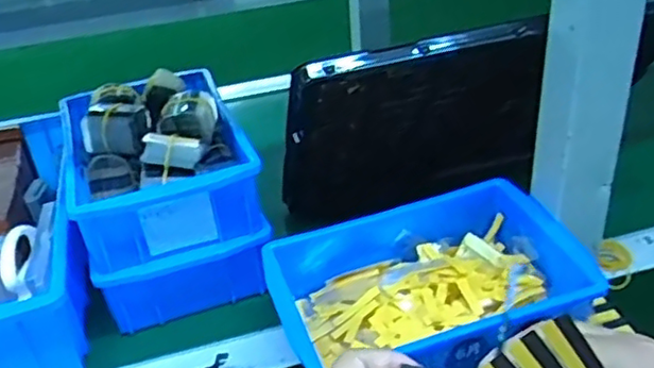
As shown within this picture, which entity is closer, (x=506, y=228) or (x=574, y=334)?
(x=574, y=334)

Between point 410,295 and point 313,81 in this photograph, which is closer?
point 313,81

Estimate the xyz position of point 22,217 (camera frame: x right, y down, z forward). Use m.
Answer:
(-0.257, 0.028, 0.573)

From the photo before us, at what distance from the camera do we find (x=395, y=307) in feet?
1.54

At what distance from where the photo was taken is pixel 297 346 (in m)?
0.42

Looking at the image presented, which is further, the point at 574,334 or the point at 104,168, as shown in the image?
the point at 104,168

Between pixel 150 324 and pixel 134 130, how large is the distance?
15.0 cm

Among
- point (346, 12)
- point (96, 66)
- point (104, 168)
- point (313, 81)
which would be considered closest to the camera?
point (313, 81)

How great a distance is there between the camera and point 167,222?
18.92 inches

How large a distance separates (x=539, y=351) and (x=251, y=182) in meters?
0.25

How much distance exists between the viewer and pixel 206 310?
529 millimetres

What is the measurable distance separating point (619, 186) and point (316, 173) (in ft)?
2.61

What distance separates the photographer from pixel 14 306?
1.440ft

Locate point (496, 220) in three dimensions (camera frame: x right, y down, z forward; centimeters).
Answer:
(13.4, 2.9, 53.6)

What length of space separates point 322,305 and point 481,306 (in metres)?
0.11

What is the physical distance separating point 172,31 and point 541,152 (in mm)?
700

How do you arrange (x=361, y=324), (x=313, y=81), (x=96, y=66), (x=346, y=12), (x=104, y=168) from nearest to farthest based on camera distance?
(x=313, y=81) → (x=361, y=324) → (x=104, y=168) → (x=346, y=12) → (x=96, y=66)

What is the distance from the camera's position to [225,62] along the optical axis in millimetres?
1027

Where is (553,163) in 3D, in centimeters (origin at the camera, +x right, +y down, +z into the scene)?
(15.9, -1.4, 47.4)

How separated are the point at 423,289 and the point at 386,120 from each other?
0.439ft

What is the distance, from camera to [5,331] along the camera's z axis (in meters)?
0.44

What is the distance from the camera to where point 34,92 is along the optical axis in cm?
98.5

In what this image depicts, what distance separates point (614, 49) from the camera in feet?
1.34
